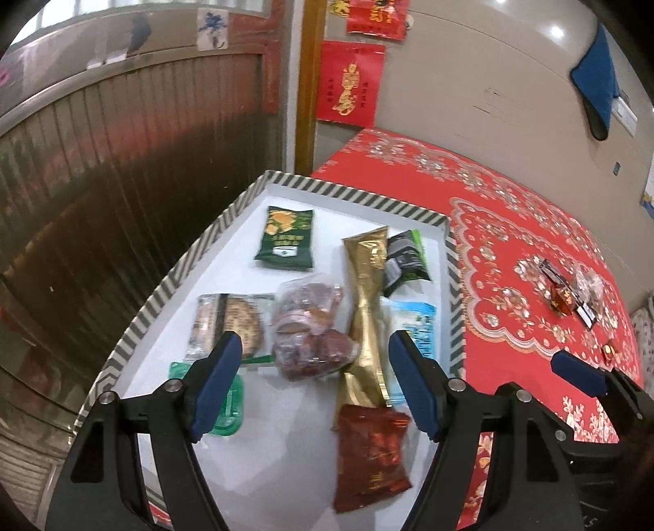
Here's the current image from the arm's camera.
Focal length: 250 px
### Range to point (379, 373)?
(a) 140 mm (b) 65 mm
a

### which one closer to camera, point (380, 67) or the striped tray near (191, 261)?
(a) point (380, 67) (b) the striped tray near (191, 261)
b

### Which would the camera see as farther away: point (360, 133) or point (254, 379)?
(a) point (254, 379) (b) point (360, 133)
b

### Estimate the camera's range to point (187, 275).
(a) 101 mm (b) 191 mm
b

### what is distance of point (352, 468) to the camera
(a) 226 mm (b) 104 mm
b

